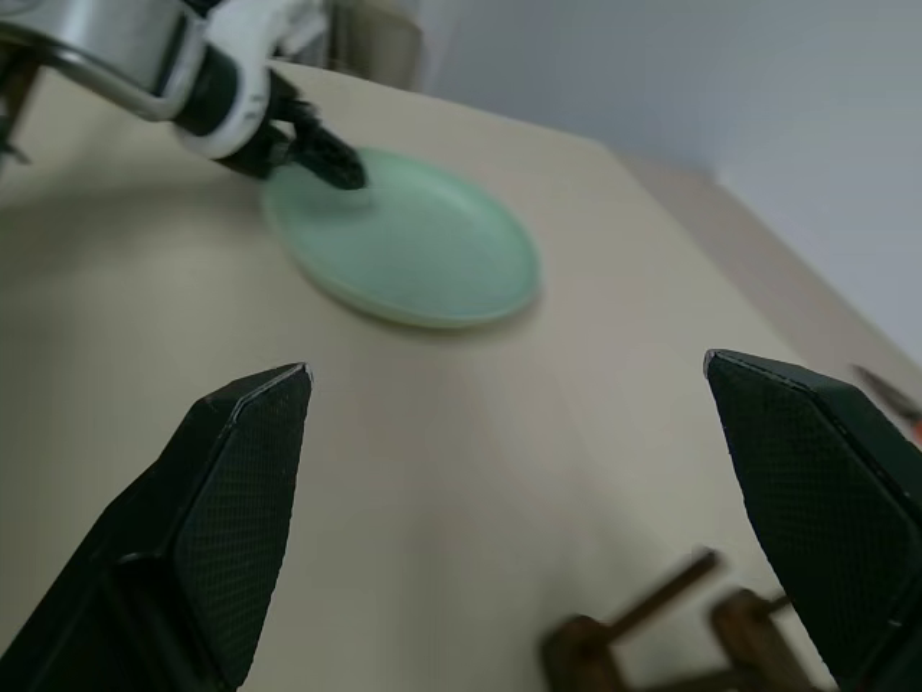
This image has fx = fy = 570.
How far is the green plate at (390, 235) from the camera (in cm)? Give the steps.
Real size ≈ 19.8 cm
Edges: (265, 185), (535, 293)
Apparent size = √((535 - 265)² + (293 - 185)²) = 291 px
Distance = focal length × real size / apparent size = 570 × 19.8 / 291 = 38.8 cm
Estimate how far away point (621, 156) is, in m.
0.757
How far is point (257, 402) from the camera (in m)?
0.079
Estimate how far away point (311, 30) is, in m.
0.339
